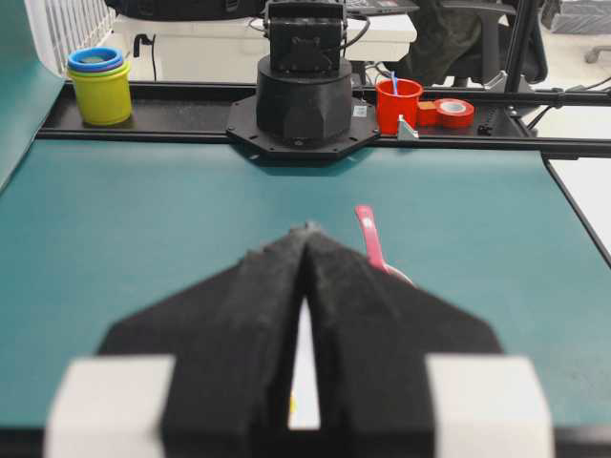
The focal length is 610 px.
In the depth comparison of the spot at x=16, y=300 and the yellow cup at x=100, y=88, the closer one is the spot at x=16, y=300.
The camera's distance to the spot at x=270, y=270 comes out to 9.2 centimeters.
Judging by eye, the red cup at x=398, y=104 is 79.9 centimeters from the camera.
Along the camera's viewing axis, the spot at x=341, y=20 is 71.2 centimeters out.
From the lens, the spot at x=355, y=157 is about 75.3 centimeters away.
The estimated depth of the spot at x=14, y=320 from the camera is 51.2 centimeters.
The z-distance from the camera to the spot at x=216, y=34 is 128.4 centimeters.
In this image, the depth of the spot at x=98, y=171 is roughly 70.8 centimeters.
